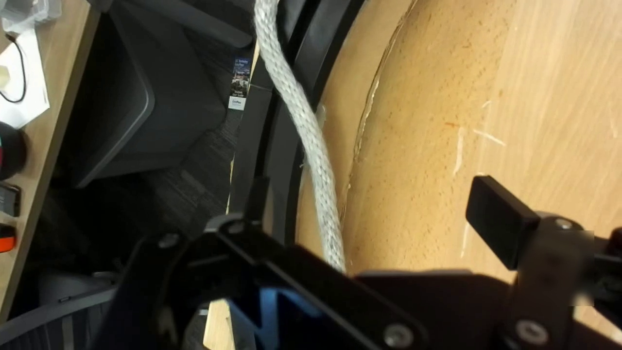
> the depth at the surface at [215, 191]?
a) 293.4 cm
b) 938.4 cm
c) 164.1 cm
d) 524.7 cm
c) 164.1 cm
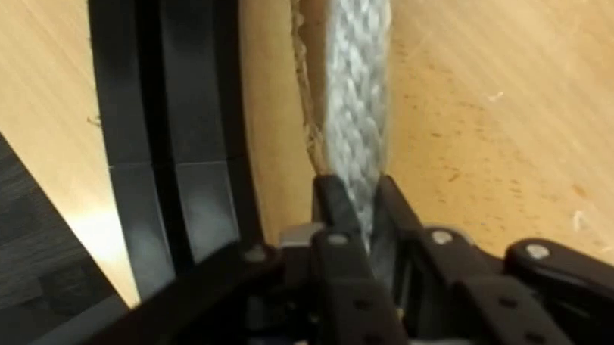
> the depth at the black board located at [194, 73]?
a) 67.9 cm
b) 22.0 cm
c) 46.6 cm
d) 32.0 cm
b) 22.0 cm
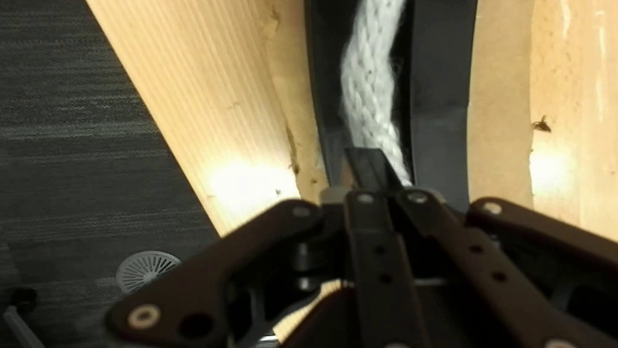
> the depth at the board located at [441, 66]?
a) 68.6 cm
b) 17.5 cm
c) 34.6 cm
b) 17.5 cm
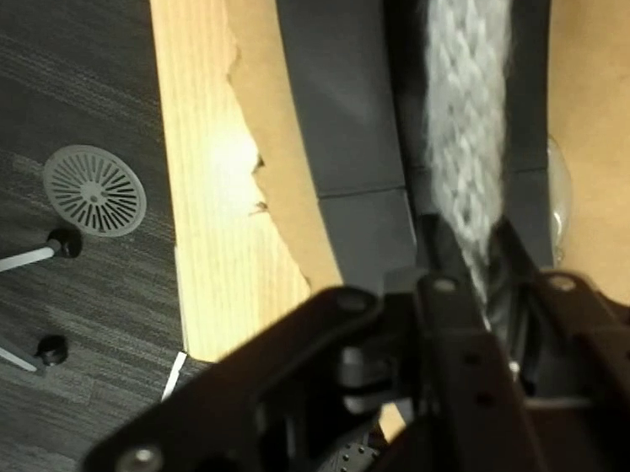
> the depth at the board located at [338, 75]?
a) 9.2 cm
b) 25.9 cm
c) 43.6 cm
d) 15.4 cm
d) 15.4 cm
